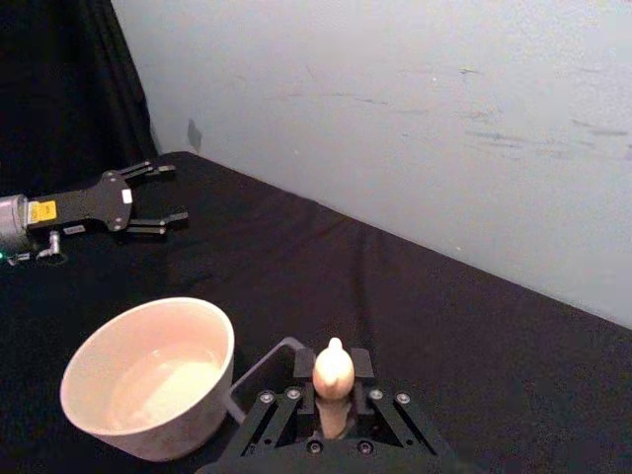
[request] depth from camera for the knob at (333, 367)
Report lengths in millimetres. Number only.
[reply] 140
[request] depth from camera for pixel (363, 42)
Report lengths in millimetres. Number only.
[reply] 445
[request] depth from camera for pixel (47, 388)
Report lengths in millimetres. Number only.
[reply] 371
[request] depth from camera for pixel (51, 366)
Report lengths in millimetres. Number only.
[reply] 392
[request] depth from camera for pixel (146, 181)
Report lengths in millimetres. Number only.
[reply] 444
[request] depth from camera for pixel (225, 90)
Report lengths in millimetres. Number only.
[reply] 688
